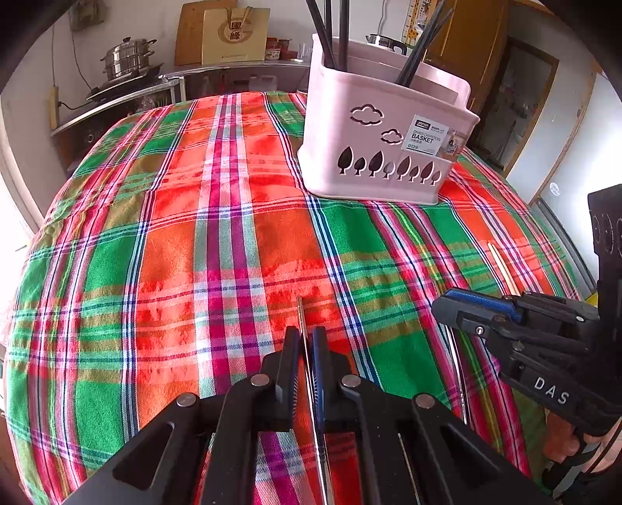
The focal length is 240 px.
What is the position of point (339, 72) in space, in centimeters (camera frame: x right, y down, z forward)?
(2.0, -13.0, 11.4)

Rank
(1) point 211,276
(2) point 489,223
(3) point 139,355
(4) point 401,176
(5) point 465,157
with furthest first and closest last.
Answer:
(5) point 465,157 > (2) point 489,223 > (4) point 401,176 > (1) point 211,276 > (3) point 139,355

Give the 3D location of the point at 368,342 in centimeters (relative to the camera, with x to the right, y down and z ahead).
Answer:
(3.5, 4.0, 13.1)

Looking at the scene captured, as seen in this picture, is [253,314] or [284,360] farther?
[253,314]

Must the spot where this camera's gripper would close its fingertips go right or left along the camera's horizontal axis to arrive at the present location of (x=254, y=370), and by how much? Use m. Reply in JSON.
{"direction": "left", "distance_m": 0.027}

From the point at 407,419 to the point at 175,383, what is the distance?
108 millimetres

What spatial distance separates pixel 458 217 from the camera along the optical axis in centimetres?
21.8

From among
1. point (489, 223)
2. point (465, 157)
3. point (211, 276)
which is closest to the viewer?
point (211, 276)

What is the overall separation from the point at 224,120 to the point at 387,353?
35.2 cm

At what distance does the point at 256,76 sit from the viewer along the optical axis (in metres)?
0.966

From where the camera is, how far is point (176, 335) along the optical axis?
11.6cm

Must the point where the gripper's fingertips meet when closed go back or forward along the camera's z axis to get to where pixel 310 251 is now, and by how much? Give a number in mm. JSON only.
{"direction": "forward", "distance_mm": 29}

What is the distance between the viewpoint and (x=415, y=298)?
15.1cm

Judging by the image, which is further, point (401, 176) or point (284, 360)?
point (401, 176)

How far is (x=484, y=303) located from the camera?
12.0cm

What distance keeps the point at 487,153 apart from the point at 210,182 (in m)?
3.986

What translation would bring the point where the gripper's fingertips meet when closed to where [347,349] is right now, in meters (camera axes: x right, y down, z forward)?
(0.022, 0.008, -0.004)

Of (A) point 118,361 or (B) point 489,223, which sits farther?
(B) point 489,223

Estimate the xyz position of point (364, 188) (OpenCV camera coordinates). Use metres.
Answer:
(0.051, -0.075, 0.201)

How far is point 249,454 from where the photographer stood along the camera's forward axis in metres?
0.048

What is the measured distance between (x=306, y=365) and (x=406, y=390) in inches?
2.39

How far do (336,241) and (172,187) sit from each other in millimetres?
154

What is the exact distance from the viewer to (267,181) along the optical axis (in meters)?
0.197

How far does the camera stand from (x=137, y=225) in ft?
0.500

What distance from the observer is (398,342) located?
0.432 ft

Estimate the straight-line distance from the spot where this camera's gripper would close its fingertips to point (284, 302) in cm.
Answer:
2.3
